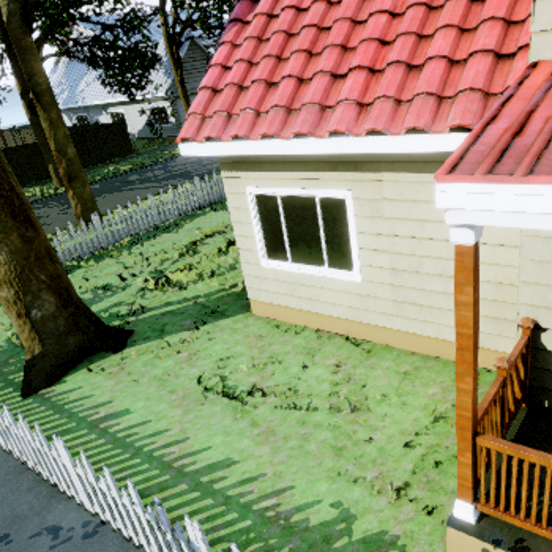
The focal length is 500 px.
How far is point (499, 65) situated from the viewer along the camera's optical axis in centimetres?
527

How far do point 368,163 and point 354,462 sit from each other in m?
3.78

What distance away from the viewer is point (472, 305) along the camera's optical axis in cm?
343

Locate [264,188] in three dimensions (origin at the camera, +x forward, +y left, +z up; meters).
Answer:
(8.01, 0.16, 1.34)

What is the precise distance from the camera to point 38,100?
16.2 metres

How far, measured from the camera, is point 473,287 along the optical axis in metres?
3.39

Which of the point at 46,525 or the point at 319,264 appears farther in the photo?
the point at 319,264

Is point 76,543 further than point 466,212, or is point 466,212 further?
point 76,543

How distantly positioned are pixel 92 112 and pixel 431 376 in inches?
1638

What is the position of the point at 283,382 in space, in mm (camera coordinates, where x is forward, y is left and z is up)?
(7360, -120, -1588)

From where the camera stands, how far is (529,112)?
3.39 metres

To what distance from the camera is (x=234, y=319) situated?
31.1 feet

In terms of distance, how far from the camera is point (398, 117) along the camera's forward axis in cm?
576

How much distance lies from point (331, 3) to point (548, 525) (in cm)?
687

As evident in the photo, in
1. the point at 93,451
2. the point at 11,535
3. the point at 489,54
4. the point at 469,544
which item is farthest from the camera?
the point at 93,451

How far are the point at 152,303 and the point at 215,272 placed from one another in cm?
165

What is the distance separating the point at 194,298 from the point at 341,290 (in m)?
3.94

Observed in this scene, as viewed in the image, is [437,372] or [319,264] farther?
[319,264]

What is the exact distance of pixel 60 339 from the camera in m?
8.86

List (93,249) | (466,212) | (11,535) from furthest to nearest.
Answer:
(93,249) > (11,535) > (466,212)

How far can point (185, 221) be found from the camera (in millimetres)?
16748

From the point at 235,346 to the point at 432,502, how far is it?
4.42 metres

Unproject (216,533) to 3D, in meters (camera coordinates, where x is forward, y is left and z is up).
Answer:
(5.20, 0.61, -2.73)
